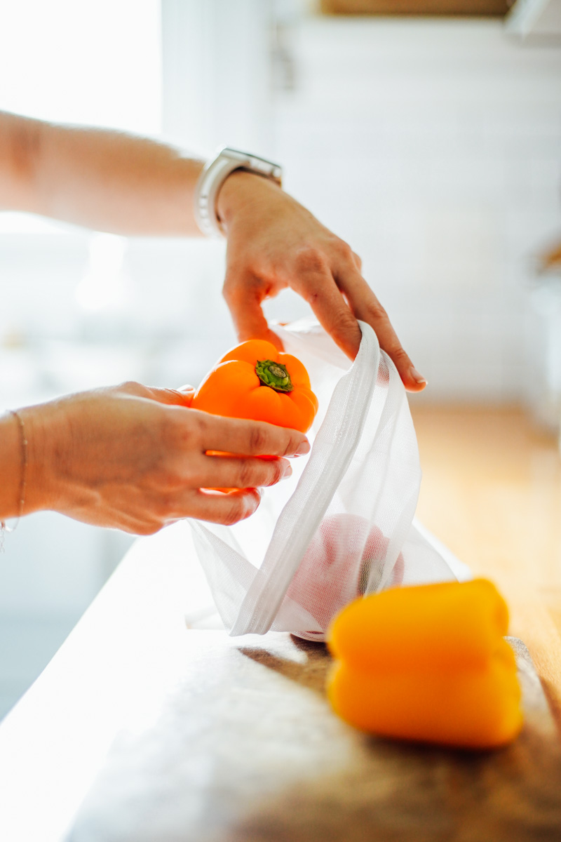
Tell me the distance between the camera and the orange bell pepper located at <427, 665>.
0.434 metres

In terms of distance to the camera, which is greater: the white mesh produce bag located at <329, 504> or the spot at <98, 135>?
The spot at <98, 135>

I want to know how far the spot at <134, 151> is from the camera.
0.766 metres

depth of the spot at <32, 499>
0.519 metres

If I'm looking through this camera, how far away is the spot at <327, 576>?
0.552 metres

